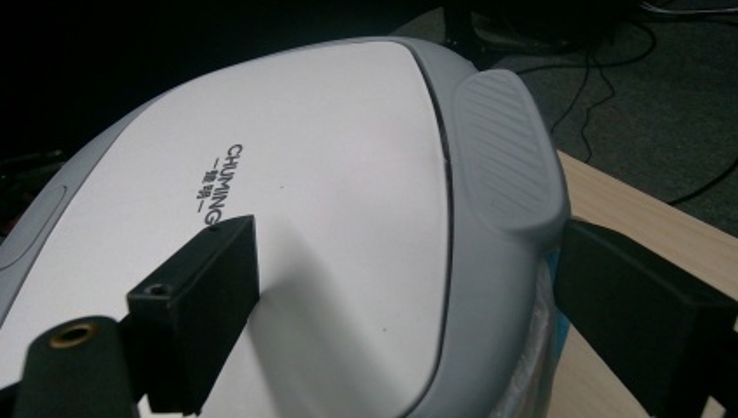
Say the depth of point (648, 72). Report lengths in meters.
Measured from the camera, point (648, 72) is 1.34 metres away.
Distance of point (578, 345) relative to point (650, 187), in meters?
The segment joining point (650, 187) and point (578, 345) has a length of 1.03 metres.
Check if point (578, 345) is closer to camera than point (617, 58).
yes
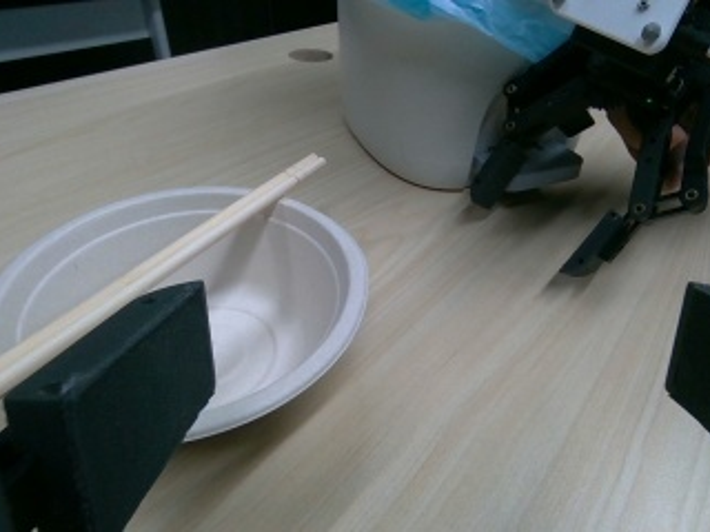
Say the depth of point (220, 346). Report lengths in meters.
Measured from the camera, point (220, 346) is 0.22 metres away.
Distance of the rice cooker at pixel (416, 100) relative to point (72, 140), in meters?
The segment joining point (72, 140) and the rice cooker at pixel (416, 100) has a length of 0.25 metres.
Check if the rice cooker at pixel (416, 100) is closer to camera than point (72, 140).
yes
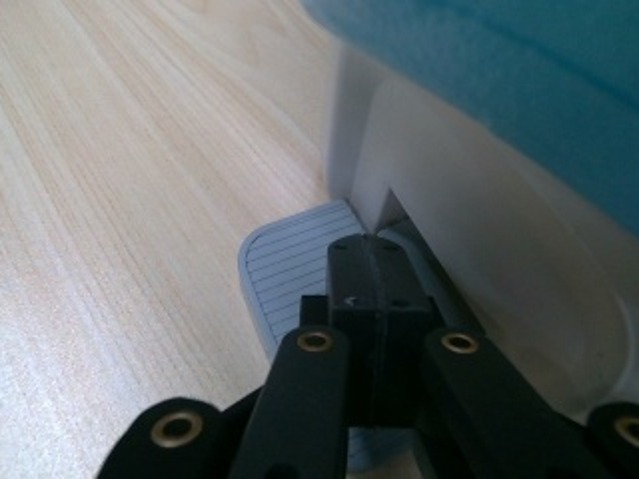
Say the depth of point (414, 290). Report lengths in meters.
Measured from the camera, point (414, 290) is 0.08 metres away.
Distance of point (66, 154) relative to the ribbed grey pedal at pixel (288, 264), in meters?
The segment joining the ribbed grey pedal at pixel (288, 264) and point (66, 154) has a length of 0.09 metres.
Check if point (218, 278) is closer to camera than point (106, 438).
no
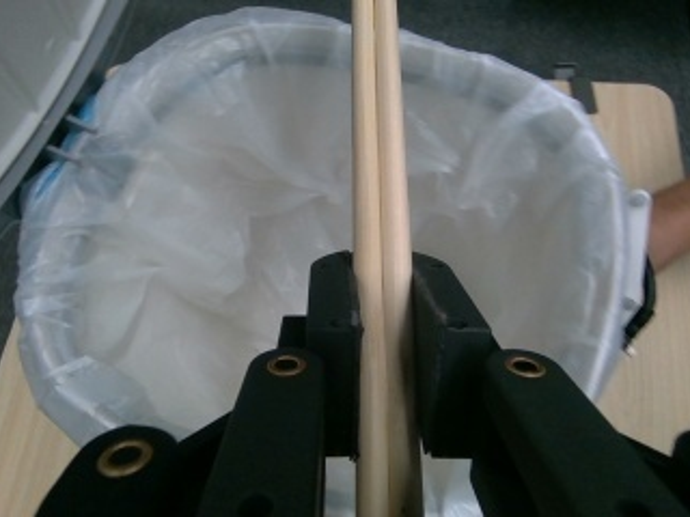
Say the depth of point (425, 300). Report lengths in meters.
Measured from the camera, point (425, 300) is 0.09 metres away.
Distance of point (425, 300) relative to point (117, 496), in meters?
The segment joining point (117, 496) and point (425, 300) has a length of 0.06 metres.
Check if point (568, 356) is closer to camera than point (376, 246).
no
